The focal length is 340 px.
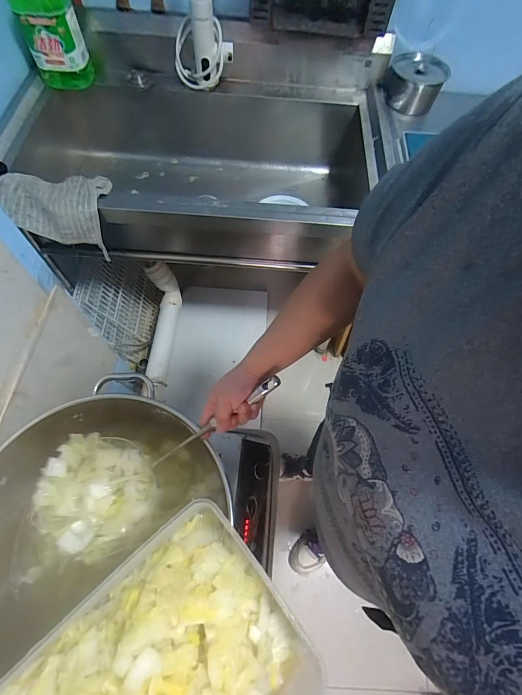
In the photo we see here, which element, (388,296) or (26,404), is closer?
(388,296)

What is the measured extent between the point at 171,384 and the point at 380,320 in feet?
3.964

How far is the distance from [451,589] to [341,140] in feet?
4.054

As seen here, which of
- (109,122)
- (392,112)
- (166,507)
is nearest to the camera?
(166,507)

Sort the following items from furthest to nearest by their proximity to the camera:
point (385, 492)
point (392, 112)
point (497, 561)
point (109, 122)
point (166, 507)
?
point (109, 122) → point (392, 112) → point (166, 507) → point (385, 492) → point (497, 561)

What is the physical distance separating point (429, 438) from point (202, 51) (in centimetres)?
123.8

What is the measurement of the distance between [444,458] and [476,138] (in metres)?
0.197

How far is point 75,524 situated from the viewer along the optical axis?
53.5 cm

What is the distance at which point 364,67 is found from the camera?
37.68 inches

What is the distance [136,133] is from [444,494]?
133.4 cm

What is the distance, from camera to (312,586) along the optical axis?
3.892 ft

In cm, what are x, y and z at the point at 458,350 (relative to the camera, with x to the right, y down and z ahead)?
(12.0, 0.2, 20.8)

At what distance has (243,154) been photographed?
117.8 cm

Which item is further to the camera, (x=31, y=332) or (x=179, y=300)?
(x=179, y=300)

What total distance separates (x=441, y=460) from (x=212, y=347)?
1291mm

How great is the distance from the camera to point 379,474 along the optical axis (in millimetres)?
250

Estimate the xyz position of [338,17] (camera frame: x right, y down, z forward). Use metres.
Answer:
(0.193, -0.826, 0.856)

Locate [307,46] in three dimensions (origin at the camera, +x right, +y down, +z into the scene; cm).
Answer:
(12.5, -82.1, 93.2)

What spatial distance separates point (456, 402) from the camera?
0.216 m

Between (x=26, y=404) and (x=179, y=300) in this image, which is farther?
(x=179, y=300)

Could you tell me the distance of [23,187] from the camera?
0.758 metres

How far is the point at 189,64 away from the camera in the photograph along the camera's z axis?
1.024 meters

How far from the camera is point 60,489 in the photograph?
0.553 m
